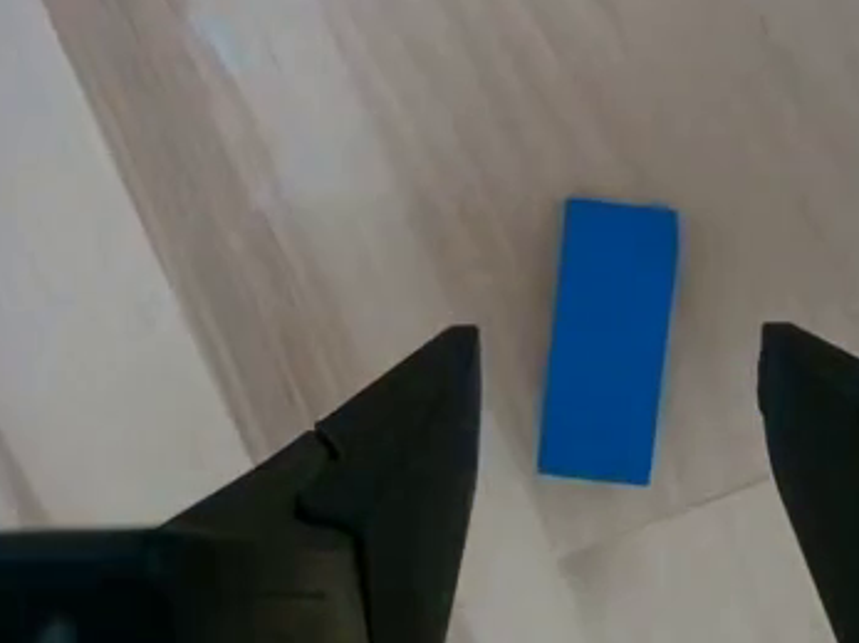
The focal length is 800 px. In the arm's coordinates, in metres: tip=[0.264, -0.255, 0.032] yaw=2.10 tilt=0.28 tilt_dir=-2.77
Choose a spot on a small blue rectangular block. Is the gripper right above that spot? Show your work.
Small blue rectangular block: at (610, 344)
Spot straight below the gripper: (590, 307)
Gap right in the picture ≈ 0.003 m
Gap up in the picture ≈ -0.006 m
Picture right, in the arm's axes = (cos(yaw), sin(yaw)) = (cos(2.10), sin(2.10)) = (-0.505, 0.863)
Picture up, in the arm's axes = (-sin(yaw), cos(yaw)) = (-0.863, -0.505)
Move = gap right × picture right + gap up × picture up = 0.003 × (-0.505, 0.863) + (-0.006) × (-0.863, -0.505) = (0.004, 0.006) m
Goal = tip + move = (0.264, -0.255) + (0.004, 0.006) = (0.268, -0.249) m
Length of the move = √(0.004² + 0.006²) = 0.007 m
Lined up (within 0.02 m)? 0.007 < 0.02, so yes
